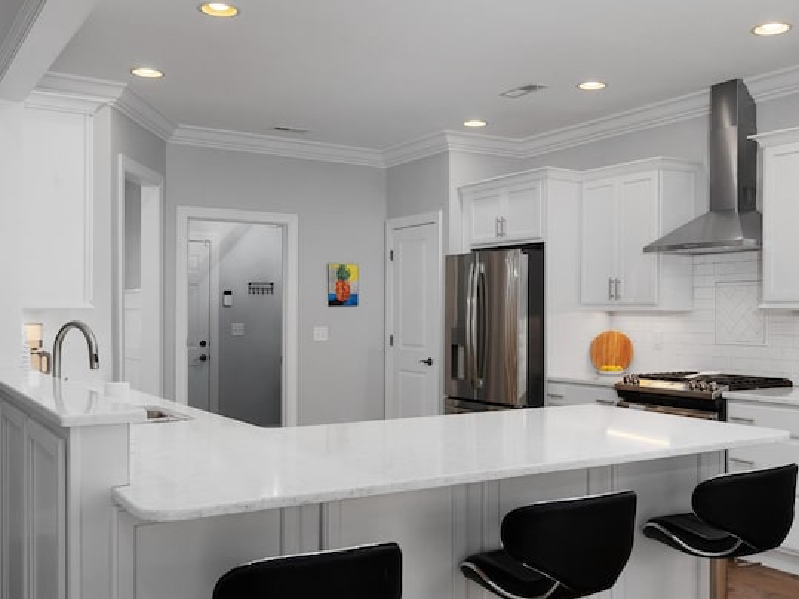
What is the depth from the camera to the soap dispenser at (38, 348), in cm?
436.7
